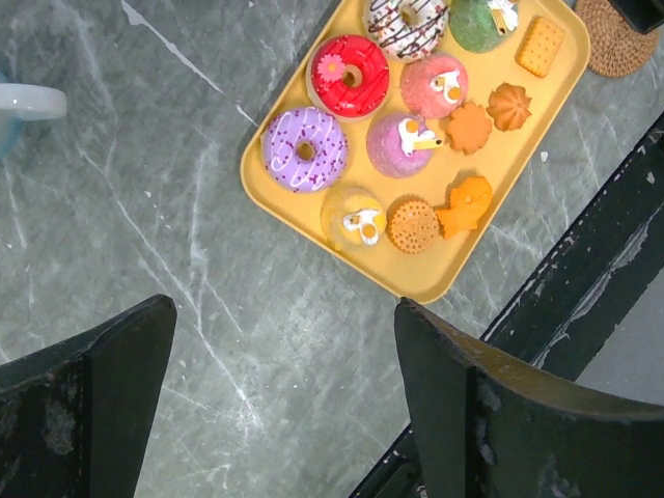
Seen from the camera, which is farther off, the point at (x=258, y=119) or the point at (x=19, y=461)? point at (x=258, y=119)
I need to know which of the point at (x=577, y=148) and the point at (x=187, y=292) is farther from the camera. point at (x=577, y=148)
Is it the point at (x=226, y=109) or the point at (x=386, y=431) that's farther from the camera? point at (x=386, y=431)
